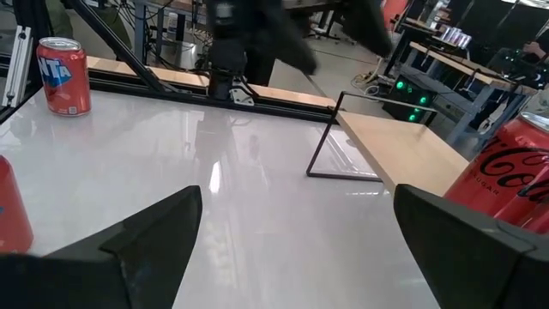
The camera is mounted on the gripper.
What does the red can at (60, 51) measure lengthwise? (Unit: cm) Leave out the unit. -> 12.9
